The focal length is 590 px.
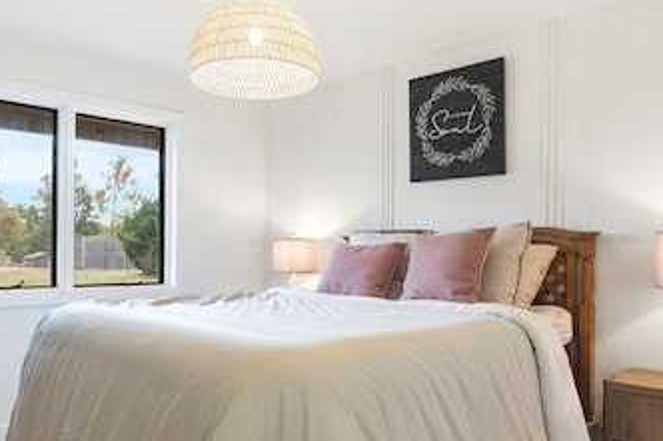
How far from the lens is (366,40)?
3.53 meters

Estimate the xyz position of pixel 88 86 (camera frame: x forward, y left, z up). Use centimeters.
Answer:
(367, 155, 85)

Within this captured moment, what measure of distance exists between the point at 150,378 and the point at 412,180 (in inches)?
94.7

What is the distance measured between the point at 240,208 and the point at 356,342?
2931 millimetres

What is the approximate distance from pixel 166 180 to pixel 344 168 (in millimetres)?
1277

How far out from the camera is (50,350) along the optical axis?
2166 mm

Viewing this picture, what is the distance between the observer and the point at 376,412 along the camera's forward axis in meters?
1.55

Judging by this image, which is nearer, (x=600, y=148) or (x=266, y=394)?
(x=266, y=394)

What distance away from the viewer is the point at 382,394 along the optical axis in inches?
62.8

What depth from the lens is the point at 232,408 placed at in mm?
1409

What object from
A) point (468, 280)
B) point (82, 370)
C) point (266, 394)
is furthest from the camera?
point (468, 280)

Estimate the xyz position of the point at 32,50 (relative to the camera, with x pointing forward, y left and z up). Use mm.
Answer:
(3410, 1785, 1008)

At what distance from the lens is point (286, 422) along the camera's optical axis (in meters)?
1.40

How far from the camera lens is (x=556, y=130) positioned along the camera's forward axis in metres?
3.20

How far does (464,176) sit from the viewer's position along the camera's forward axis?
3.51 meters

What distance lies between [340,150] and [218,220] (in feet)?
3.41

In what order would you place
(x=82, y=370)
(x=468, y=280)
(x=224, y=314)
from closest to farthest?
(x=82, y=370)
(x=224, y=314)
(x=468, y=280)

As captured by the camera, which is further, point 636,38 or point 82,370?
point 636,38

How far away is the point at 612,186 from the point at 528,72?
766 mm

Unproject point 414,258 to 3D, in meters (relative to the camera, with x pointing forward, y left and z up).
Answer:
(3.09, -0.41, -0.20)

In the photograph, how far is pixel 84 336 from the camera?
2040mm

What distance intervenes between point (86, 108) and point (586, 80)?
290 centimetres
